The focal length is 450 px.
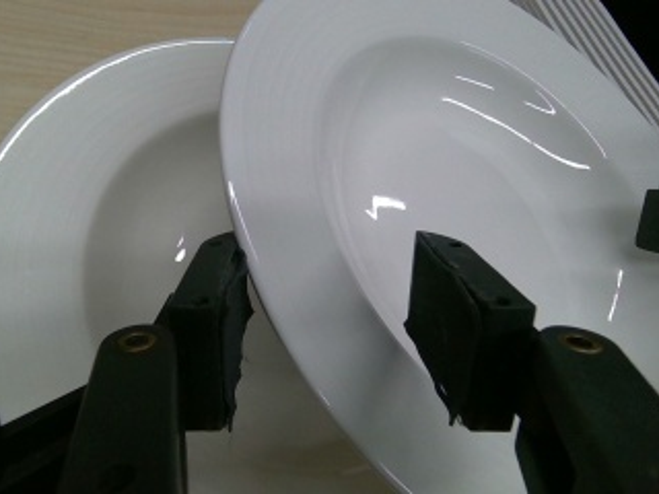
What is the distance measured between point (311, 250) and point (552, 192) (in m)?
0.144

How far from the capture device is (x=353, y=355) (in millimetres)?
92

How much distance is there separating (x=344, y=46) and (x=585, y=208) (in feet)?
0.423

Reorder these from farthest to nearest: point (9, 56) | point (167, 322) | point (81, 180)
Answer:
point (9, 56) > point (81, 180) > point (167, 322)

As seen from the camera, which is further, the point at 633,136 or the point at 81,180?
the point at 633,136

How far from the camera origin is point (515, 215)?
0.623 feet

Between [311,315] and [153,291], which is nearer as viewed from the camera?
[311,315]

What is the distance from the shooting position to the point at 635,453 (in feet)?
0.165

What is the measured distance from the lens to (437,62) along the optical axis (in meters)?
0.178

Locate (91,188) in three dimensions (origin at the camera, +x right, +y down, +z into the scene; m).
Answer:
(-0.075, -0.019, 0.136)

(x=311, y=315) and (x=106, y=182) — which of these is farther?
(x=106, y=182)

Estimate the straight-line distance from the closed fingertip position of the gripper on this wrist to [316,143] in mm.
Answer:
34

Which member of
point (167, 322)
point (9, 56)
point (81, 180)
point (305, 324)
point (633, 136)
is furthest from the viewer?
point (633, 136)

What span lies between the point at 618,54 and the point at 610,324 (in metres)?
0.463

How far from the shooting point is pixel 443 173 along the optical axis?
177 mm

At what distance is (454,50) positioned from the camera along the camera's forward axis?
0.178 meters

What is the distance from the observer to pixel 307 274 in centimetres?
9.5

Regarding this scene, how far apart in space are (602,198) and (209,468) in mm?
190

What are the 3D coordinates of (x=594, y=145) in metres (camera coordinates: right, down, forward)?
(0.113, -0.044, 0.200)

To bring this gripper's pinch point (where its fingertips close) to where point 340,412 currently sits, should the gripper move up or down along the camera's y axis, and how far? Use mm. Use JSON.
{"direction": "down", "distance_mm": 24}

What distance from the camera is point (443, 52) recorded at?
177 mm

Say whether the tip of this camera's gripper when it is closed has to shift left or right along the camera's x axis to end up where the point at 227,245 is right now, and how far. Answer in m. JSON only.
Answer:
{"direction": "left", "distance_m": 0.022}

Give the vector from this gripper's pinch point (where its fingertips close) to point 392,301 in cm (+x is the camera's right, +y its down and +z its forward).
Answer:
(1.9, 1.0, 3.1)

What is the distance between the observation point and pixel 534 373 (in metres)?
0.070

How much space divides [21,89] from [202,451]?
0.167m

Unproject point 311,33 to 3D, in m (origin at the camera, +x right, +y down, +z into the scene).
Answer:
(-0.005, -0.063, 0.131)

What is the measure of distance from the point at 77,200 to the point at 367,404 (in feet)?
0.346
